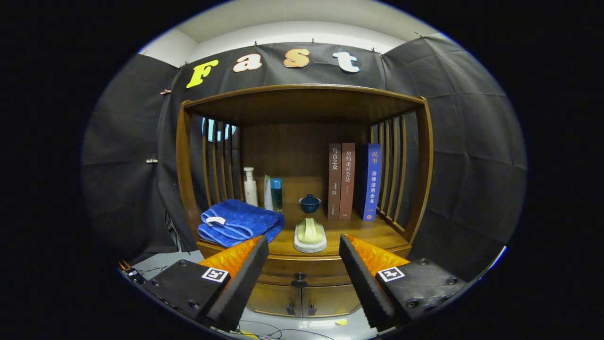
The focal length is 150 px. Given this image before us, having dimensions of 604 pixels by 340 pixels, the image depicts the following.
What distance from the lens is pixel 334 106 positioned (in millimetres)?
344

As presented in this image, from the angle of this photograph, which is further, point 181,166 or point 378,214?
point 378,214

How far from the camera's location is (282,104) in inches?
12.79

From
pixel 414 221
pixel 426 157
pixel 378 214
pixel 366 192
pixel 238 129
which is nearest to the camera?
pixel 426 157

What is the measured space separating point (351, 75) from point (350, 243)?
1.18 meters

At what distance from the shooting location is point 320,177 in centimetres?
59.9

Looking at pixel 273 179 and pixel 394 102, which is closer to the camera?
pixel 394 102

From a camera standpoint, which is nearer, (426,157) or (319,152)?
(426,157)

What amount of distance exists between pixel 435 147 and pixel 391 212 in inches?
22.59

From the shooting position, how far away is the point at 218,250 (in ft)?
0.90

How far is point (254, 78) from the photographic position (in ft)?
2.70

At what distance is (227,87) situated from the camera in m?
0.82

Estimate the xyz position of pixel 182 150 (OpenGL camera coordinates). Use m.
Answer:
(-0.274, 0.065, -0.259)

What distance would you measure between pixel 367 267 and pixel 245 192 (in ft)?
1.59

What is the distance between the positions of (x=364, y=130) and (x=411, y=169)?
482mm

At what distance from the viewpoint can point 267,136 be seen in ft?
1.89

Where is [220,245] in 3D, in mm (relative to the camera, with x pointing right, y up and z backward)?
(-196, -183, -283)

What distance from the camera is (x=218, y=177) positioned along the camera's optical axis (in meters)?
0.42

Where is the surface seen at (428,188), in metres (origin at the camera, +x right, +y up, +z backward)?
(0.251, -0.028, -0.241)

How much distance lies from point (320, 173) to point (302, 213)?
0.623 feet

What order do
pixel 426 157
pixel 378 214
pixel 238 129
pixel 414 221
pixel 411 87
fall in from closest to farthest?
pixel 426 157, pixel 414 221, pixel 378 214, pixel 238 129, pixel 411 87

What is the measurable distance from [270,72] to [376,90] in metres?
0.96

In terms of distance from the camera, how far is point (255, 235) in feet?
0.94
